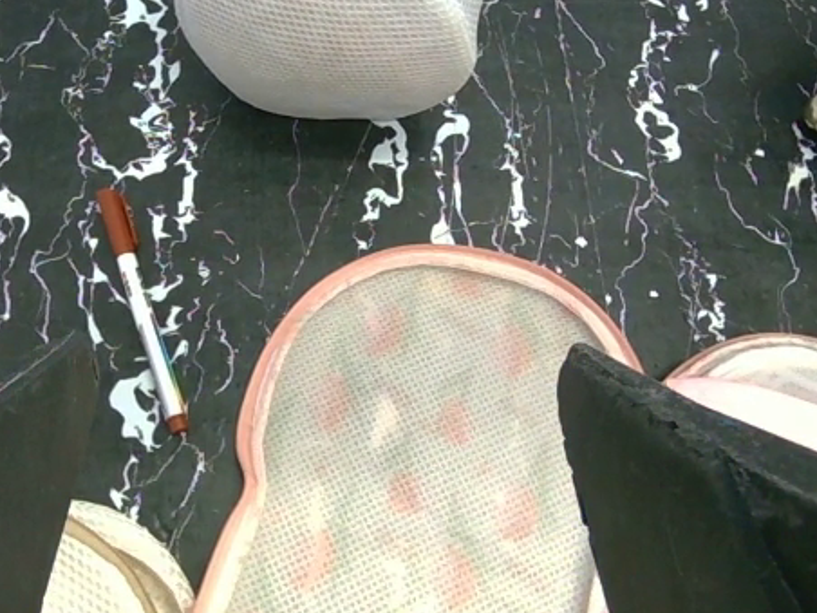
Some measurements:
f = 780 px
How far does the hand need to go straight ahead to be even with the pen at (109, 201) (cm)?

Close to 21.8 centimeters.

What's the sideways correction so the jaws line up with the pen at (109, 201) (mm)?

For the pen at (109, 201): 122 millimeters left.

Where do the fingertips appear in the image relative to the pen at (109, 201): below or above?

The fingertips appear below the pen at (109, 201) in the image.

